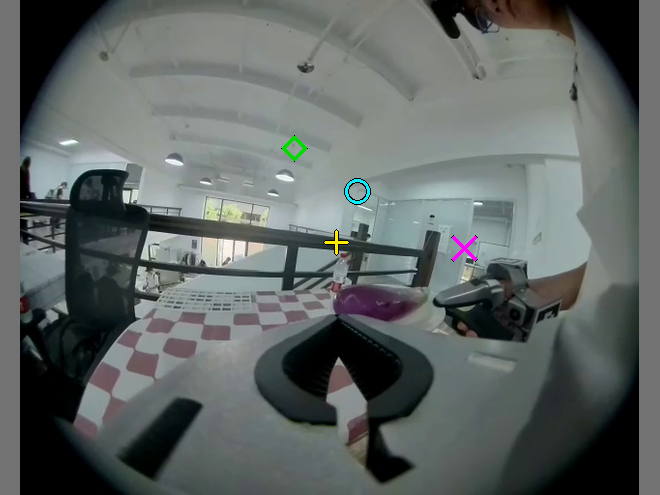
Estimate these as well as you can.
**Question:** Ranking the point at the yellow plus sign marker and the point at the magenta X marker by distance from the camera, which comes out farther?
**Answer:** The point at the magenta X marker.

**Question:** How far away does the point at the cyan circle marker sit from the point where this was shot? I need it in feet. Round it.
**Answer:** 13 ft.

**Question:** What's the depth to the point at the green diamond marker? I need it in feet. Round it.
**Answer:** 14 ft.

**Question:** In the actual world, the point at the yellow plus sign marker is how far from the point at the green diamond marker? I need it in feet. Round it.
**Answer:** 16 ft.

